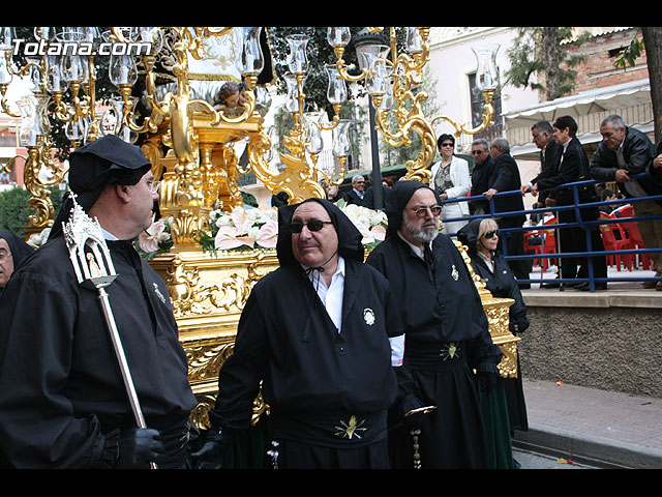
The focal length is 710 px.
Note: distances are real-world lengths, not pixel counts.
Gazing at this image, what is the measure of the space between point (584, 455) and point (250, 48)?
414cm

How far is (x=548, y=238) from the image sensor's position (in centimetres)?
1289

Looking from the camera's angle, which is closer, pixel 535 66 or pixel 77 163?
pixel 77 163

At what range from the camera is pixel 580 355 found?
307 inches

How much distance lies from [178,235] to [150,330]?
6.21ft

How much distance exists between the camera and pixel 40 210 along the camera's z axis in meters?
6.25

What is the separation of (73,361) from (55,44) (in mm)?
3664

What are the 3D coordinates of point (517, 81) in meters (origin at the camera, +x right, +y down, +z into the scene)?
(6.19, -5.54, 23.66)

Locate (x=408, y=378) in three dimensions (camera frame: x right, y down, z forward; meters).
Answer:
(0.43, 0.73, 4.02)

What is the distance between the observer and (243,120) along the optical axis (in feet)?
16.7

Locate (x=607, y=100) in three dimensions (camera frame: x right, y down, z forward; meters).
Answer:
(5.59, -2.98, 14.43)

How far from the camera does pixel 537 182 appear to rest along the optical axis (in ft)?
27.8

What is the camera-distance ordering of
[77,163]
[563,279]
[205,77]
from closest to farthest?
[77,163] < [205,77] < [563,279]

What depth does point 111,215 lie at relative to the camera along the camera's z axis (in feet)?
8.80

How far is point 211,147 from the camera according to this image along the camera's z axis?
537cm

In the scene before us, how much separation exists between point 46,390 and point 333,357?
138cm

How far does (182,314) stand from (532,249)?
1121 centimetres

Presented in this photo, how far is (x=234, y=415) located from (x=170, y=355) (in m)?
0.86

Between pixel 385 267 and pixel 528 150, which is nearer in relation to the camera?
pixel 385 267

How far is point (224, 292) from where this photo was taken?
435 centimetres

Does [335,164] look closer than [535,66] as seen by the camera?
Yes

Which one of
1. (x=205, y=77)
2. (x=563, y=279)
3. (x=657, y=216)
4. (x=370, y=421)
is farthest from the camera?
(x=563, y=279)

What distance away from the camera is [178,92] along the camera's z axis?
15.1ft
